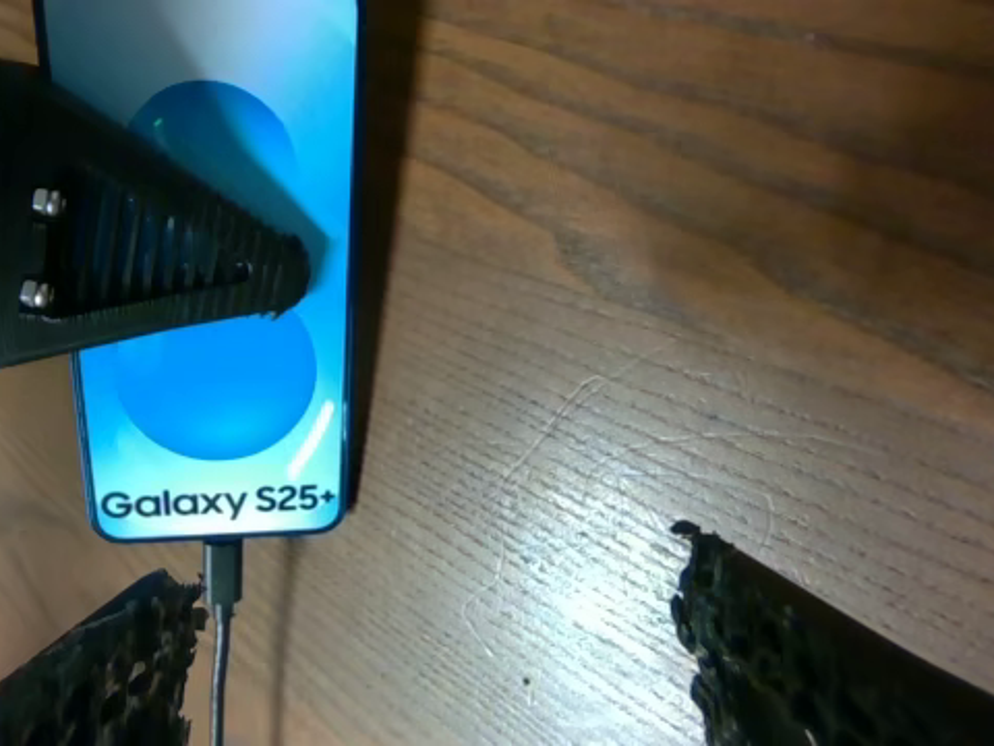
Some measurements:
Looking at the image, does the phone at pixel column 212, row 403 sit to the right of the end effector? No.
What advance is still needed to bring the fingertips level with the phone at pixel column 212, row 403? About 9.2 centimetres along the axis.
